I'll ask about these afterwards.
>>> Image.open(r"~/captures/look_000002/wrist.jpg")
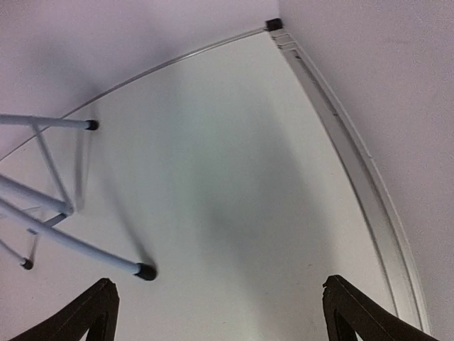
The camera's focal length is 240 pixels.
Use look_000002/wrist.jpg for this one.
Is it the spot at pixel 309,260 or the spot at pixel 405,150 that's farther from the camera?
The spot at pixel 309,260
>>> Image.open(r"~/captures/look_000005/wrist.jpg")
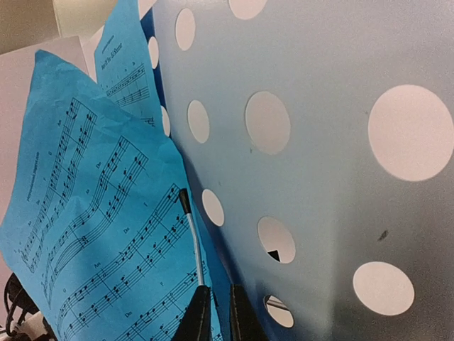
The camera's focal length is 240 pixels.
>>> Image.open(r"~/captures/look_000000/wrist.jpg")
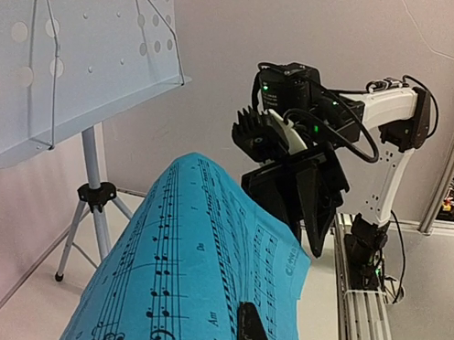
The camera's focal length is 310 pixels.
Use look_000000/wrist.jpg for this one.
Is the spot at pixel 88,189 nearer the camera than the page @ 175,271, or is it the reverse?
The page @ 175,271
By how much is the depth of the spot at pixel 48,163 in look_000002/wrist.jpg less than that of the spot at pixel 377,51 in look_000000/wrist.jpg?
9.9 inches
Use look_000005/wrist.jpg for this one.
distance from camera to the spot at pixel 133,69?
Approximately 6.2 inches
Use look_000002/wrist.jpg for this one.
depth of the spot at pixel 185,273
Approximately 10.9 inches
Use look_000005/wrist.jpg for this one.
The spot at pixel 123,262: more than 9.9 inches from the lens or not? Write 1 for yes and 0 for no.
0
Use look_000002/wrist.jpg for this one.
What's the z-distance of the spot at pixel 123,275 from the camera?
Approximately 11.5 inches
